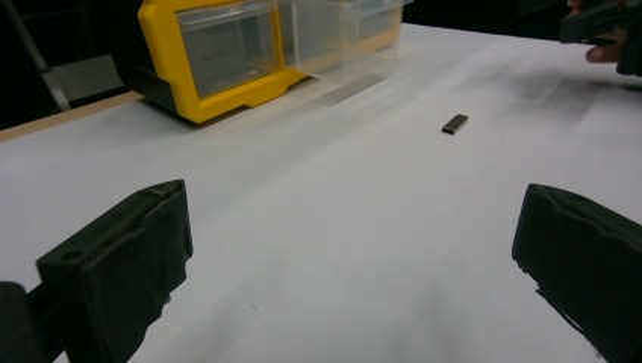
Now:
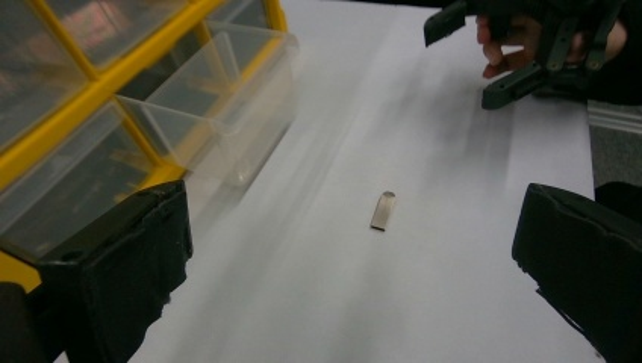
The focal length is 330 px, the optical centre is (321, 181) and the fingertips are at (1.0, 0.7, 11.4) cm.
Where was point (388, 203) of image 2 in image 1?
[461, 121]
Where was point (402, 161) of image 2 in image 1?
[479, 103]
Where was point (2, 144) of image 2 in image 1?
out of view
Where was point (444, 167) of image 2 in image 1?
[518, 111]
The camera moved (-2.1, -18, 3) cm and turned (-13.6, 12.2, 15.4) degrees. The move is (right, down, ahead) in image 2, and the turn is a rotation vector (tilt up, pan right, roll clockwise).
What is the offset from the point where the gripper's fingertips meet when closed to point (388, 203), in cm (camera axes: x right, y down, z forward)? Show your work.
In image 1: (461, 121)
Lens distortion: small
Without the rotation = (461, 121) rotated by (13.6, -12.2, -15.4) degrees = (361, 14)
Shift in y = 14 − 203 = -189 px
Pixels from centre = 14 − 181 = -167 px
Depth = (focal length × move down − pixels from centre × move ahead) ÷ shift = (330 × (-18) − (-167) × 3) ÷ (-189) = (-5940 − (-501)) ÷ (-189) = -5439 ÷ (-189) = 28.8 cm
Right of the camera = (x − centre x) × depth ÷ focal length = (388 − 321) × 28.8 ÷ 330 = 5.8 cm
Down from the camera = (y − centre y) × depth ÷ focal length = (203 − 181) × 28.8 ÷ 330 = 1.9 cm
Offset = (right, down, depth) − fingertips = (5.8, 1.9, 28.8) − (1.0, 0.7, 11.4) = (4.8, 1.2, 17.4) cm
If I closed now, would that point be between the fingertips? no
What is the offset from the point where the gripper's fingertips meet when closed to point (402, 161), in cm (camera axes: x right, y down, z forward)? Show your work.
In image 1: (479, 103)
Lens distortion: small
Without the rotation = (479, 103) rotated by (13.6, -12.2, -15.4) degrees = (374, -9)
Shift in y = -9 − 161 = -170 px
Pixels from centre = -9 − 181 = -190 px
Depth = (focal length × move down − pixels from centre × move ahead) ÷ shift = (330 × (-18) − (-190) × 3) ÷ (-170) = (-5940 − (-570)) ÷ (-170) = -5370 ÷ (-170) = 31.6 cm
Right of the camera = (x − centre x) × depth ÷ focal length = (402 − 321) × 31.6 ÷ 330 = 7.8 cm
Down from the camera = (y − centre y) × depth ÷ focal length = (161 − 181) × 31.6 ÷ 330 = -1.9 cm
Offset = (right, down, depth) − fingertips = (7.8, -1.9, 31.6) − (1.0, 0.7, 11.4) = (6.8, -2.6, 20.2) cm
If I closed now, would that point be between the fingertips? no
